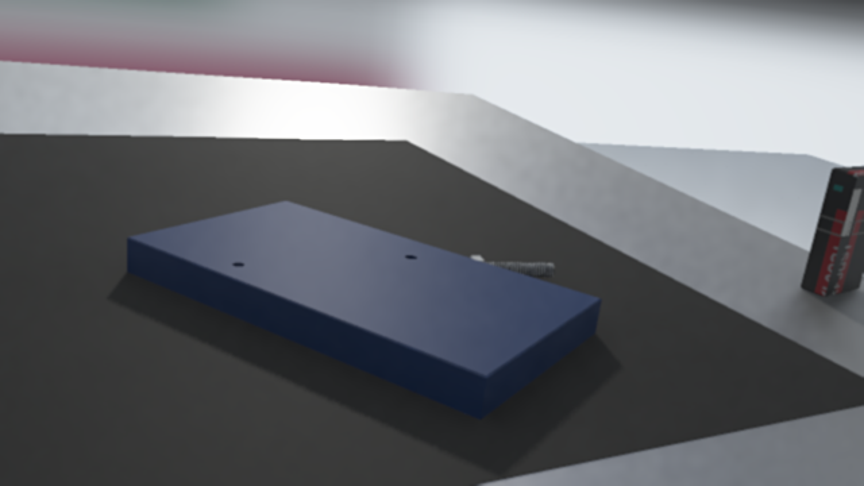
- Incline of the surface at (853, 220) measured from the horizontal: 90 deg
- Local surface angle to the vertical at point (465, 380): 0 deg
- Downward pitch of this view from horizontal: 18 deg
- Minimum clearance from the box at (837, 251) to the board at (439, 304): 0.131 m
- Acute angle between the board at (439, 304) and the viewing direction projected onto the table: 59 deg
